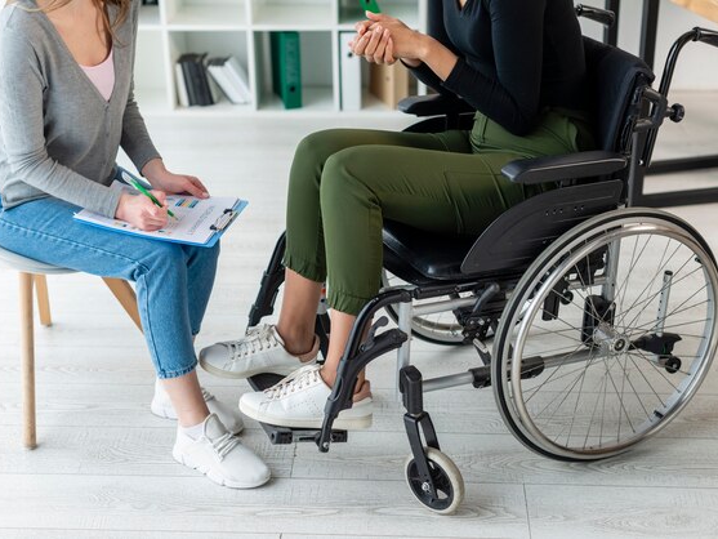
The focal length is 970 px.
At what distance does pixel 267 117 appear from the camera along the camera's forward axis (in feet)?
12.5

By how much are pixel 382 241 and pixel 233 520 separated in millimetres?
541

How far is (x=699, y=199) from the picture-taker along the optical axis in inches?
116

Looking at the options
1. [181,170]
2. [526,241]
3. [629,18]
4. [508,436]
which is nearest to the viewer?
[526,241]

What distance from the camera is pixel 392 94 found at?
3761 mm

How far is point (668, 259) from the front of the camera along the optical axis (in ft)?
8.39

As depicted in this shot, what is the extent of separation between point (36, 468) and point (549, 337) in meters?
1.15

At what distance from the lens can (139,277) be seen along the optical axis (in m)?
1.65

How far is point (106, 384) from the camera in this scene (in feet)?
6.75

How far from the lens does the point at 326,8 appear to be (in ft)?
12.8

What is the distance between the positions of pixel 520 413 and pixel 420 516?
25cm

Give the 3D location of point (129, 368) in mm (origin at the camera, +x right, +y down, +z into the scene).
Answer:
(-504, 216, 2119)

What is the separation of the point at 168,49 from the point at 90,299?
1634mm

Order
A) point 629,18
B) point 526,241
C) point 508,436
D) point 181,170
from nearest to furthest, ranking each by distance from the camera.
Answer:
point 526,241 → point 508,436 → point 181,170 → point 629,18

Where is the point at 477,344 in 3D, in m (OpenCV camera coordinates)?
(0.23, 0.14, 1.84)

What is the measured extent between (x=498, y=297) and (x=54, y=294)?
4.16 feet

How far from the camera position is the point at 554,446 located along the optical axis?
1.71 metres

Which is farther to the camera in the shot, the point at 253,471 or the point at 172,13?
the point at 172,13

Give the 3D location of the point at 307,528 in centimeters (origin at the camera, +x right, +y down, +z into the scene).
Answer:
(-9, 44, 164)

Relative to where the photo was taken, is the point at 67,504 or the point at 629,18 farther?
the point at 629,18

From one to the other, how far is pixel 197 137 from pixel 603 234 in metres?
2.28

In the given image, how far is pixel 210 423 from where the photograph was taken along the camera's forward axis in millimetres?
1767

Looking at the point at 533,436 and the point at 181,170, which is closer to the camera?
the point at 533,436
